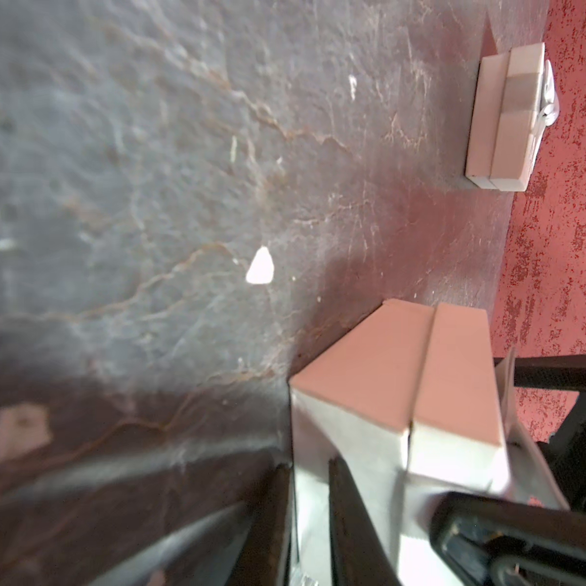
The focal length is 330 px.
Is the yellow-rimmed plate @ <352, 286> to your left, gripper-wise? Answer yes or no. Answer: This image doesn't seem to have a yellow-rimmed plate in it.
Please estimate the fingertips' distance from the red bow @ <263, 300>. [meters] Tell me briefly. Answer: No red bow in view, so I can't say.
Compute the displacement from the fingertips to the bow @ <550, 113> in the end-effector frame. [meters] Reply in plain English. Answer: 0.165 m right, 0.088 m up and 0.193 m forward in the hand's frame.
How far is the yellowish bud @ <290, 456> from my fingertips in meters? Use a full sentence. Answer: This image doesn't seem to have a yellowish bud in it.
